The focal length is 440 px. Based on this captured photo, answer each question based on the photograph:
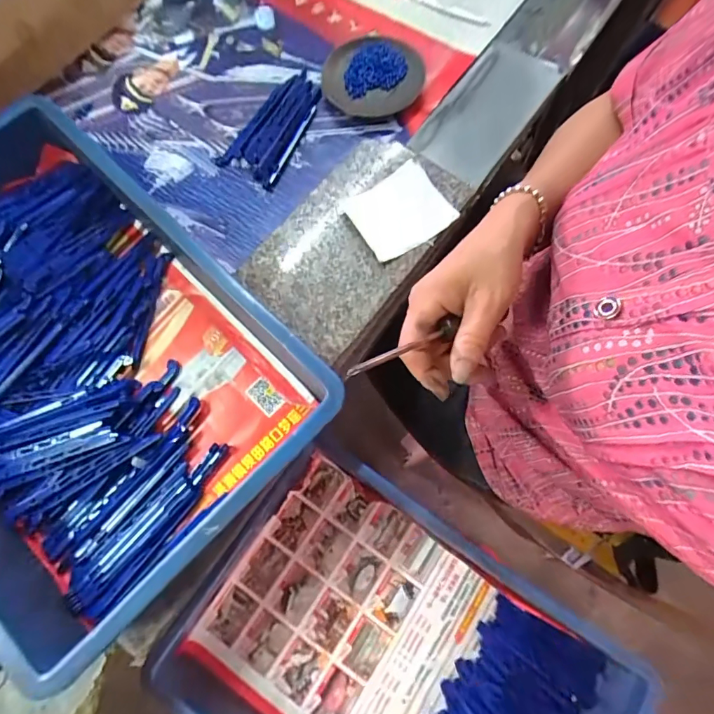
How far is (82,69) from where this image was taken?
534 mm

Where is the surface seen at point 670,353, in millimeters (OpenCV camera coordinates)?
(174, -2, 242)

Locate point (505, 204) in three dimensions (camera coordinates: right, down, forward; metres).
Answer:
(0.113, -0.116, 0.331)

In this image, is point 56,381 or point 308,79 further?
point 308,79

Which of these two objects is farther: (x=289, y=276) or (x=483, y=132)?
(x=483, y=132)

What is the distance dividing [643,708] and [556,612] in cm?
11.8

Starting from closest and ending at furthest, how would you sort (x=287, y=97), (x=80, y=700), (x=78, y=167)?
(x=80, y=700)
(x=78, y=167)
(x=287, y=97)

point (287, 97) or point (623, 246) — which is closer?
point (623, 246)

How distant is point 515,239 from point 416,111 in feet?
0.921

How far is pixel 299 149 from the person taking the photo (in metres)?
0.493

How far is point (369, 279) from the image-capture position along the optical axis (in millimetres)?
414

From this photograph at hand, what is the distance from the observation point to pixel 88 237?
0.436 meters

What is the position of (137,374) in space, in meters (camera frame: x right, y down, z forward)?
(-0.206, 0.016, 0.409)

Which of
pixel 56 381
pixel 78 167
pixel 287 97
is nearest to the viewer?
pixel 56 381

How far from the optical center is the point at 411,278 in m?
0.426

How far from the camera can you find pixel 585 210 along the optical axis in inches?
12.00

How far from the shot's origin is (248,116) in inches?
20.20

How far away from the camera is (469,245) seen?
12.22 inches

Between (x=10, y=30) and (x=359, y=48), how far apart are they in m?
0.377

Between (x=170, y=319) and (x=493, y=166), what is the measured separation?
374mm

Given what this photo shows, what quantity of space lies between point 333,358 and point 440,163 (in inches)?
9.55

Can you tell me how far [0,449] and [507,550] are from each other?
0.939 metres

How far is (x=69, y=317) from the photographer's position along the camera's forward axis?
0.410 metres
